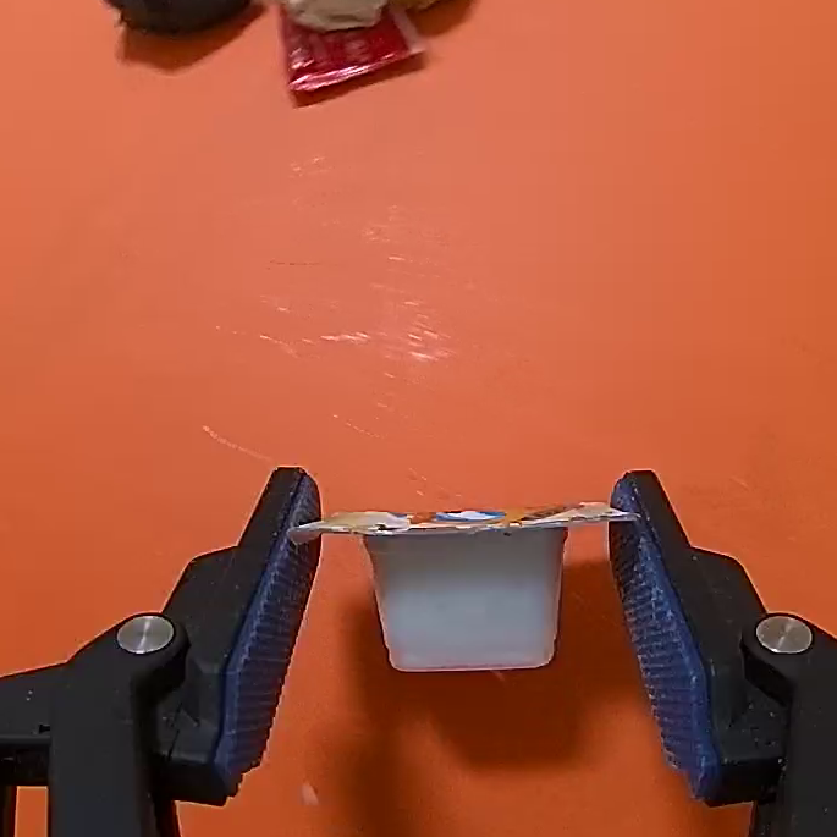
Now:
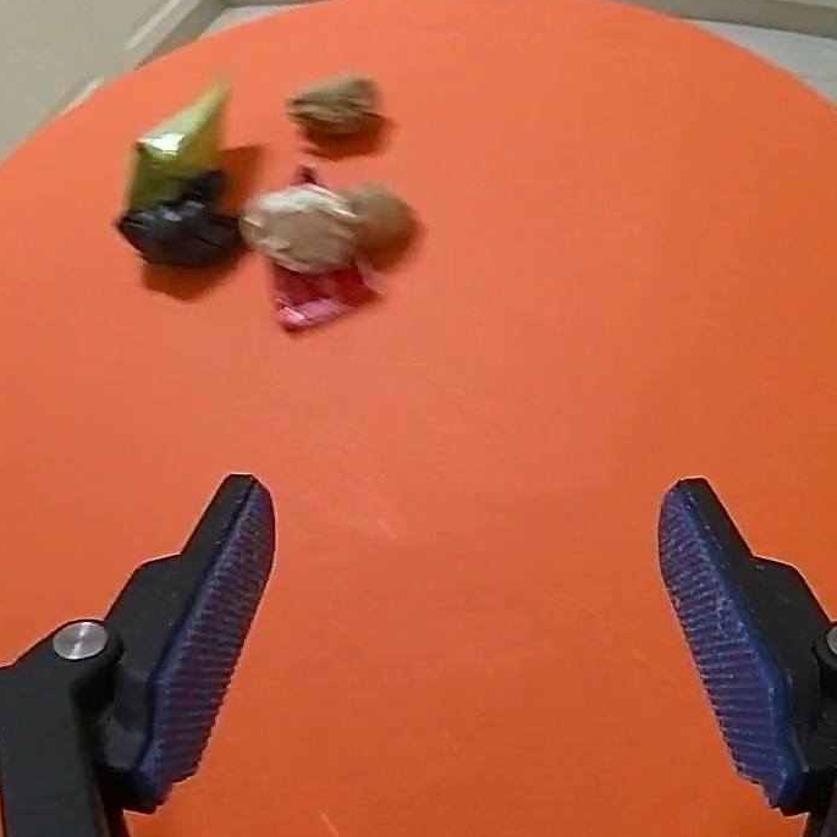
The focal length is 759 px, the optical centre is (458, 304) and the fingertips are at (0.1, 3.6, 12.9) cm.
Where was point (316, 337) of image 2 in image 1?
[338, 104]
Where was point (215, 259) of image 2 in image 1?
[216, 23]
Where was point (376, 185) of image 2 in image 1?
out of view
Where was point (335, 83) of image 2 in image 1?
out of view
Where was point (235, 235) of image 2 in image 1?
out of view
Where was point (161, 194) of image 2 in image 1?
out of view
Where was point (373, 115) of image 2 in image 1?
out of view
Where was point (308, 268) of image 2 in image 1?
[332, 24]
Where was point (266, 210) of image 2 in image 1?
out of view
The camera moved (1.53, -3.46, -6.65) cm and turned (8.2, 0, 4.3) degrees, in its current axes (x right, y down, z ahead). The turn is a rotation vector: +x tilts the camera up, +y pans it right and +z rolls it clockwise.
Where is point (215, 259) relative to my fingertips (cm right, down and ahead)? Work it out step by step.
In image 1: (216, 23)
Lens distortion: too large to triangulate
Estimated depth: about 30.7 cm
Right of the camera: about -10.2 cm
Down from the camera: about -1.9 cm
Offset = (right, down, depth) - fingertips = (-10.2, -1.9, 30.7) - (0.1, 3.6, 12.9) = (-10.3, -5.5, 17.8) cm
Between the fingers? no
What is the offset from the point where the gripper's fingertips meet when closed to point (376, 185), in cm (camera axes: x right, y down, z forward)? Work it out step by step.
In image 1: out of view, so can't triangulate
Estimated depth: about 28.8 cm
Right of the camera = (x - centre x) * depth / focal length = (376 - 458) * 28.8 / 759 = -3.1 cm
Down from the camera = (y - centre y) * depth / focal length = (185 - 304) * 28.8 / 759 = -4.5 cm
Offset = (right, down, depth) - fingertips = (-3.1, -4.5, 28.8) - (0.1, 3.6, 12.9) = (-3.2, -8.1, 15.9) cm
Between the fingers? no
